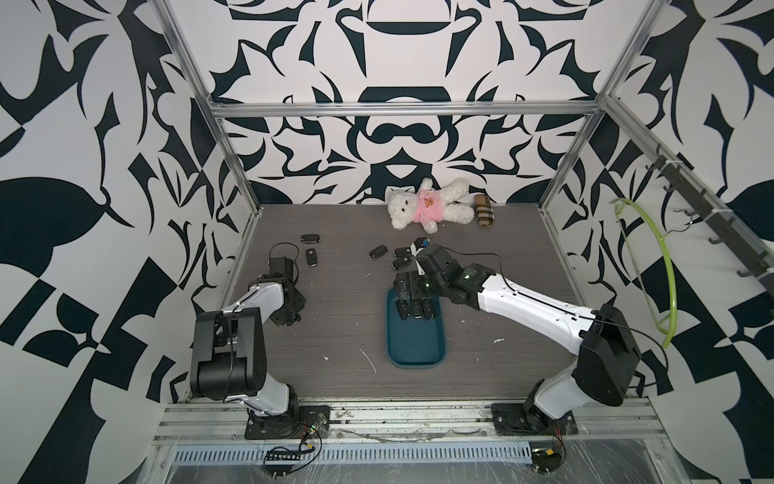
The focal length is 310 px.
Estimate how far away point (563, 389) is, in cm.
55.9
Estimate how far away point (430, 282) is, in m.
0.70
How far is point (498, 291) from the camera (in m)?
0.55
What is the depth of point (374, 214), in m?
1.22
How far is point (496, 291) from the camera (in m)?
0.55
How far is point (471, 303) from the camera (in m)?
0.58
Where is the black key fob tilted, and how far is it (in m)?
(377, 252), 1.063 m
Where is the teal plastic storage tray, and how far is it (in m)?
(419, 343), 0.875 m
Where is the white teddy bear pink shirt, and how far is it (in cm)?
(428, 206), 111.7 cm
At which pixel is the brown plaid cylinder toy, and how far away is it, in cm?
(485, 213), 115.6 cm
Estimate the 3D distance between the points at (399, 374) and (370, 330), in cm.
14.8
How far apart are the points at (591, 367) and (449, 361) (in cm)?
43.9
